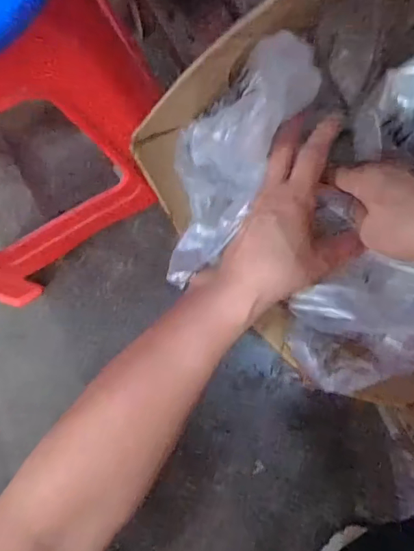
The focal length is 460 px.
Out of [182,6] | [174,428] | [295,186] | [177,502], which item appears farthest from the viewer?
[177,502]

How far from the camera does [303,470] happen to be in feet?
2.120

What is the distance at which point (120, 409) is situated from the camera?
288mm

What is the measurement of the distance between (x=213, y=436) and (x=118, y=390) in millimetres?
410

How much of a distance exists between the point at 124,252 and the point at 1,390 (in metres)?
0.276

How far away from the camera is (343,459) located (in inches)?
25.65

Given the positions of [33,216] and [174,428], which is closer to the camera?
[174,428]

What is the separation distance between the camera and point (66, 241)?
0.561m

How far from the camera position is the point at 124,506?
0.279 meters

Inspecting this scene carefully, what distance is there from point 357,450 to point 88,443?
0.485 meters

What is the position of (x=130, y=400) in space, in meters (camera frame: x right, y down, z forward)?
(-0.048, 0.078, 0.290)

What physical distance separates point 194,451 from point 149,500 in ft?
0.310

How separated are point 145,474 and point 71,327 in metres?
0.436

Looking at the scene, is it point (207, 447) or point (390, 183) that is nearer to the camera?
point (390, 183)

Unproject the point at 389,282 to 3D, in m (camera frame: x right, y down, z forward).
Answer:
(0.157, 0.006, 0.409)

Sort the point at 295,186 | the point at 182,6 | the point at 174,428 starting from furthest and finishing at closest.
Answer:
the point at 182,6
the point at 295,186
the point at 174,428

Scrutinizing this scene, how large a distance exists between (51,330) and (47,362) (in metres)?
0.048

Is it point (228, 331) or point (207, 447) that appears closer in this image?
point (228, 331)

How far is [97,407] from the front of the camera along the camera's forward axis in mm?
293

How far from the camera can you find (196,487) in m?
0.666

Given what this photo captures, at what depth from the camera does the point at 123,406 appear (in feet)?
0.948

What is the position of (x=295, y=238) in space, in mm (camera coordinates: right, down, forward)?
(66, -28, 346)

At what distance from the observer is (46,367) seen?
2.253 feet
